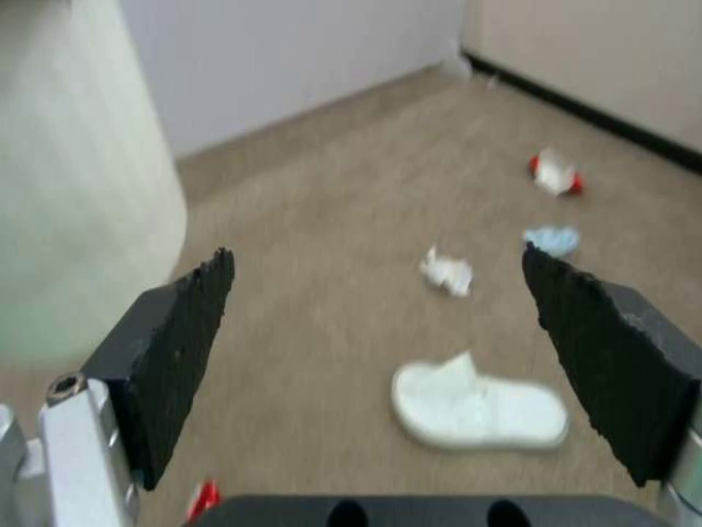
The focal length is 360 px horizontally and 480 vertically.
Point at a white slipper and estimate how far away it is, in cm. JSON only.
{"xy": [452, 407], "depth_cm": 52.9}
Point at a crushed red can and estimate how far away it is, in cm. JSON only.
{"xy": [554, 173], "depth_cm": 101.3}
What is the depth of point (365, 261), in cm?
75.4
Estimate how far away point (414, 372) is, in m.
0.563
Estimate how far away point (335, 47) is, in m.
1.111
